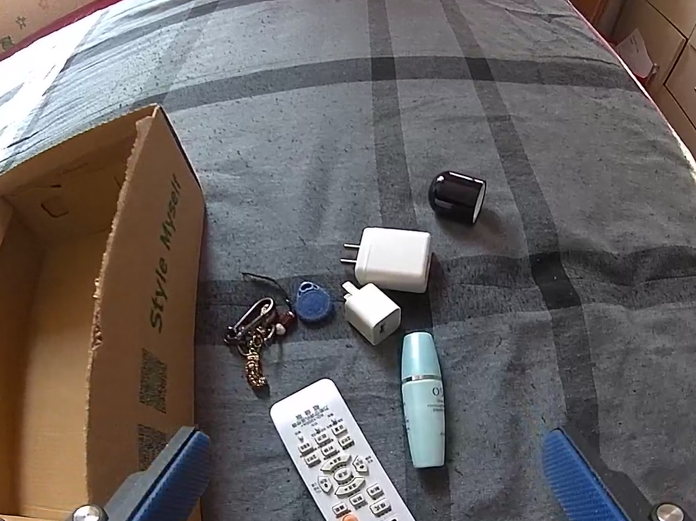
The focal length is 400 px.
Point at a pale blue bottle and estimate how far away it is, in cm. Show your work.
Position in the image: (423, 401)
Edge pixels: (417, 331), (429, 468)
Size in pixels = √((429 − 417)² + (468 − 331)²) = 138 px
Real size ≈ 8.9 cm
Depth = focal length × real size / size in pixels = 400 × 8.9 / 138 = 25.8 cm
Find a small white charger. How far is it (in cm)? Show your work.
Position in the image: (372, 313)
Edge pixels: (344, 284), (392, 333)
Size in pixels = √((392 − 344)² + (333 − 284)²) = 69 px
Real size ≈ 4.9 cm
Depth = focal length × real size / size in pixels = 400 × 4.9 / 69 = 28.4 cm
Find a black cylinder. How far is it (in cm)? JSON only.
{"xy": [455, 195], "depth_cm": 29.9}
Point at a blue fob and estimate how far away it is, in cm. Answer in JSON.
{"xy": [313, 303], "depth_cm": 29.1}
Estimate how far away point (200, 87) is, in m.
0.414
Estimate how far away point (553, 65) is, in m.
0.418
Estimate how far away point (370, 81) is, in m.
0.402
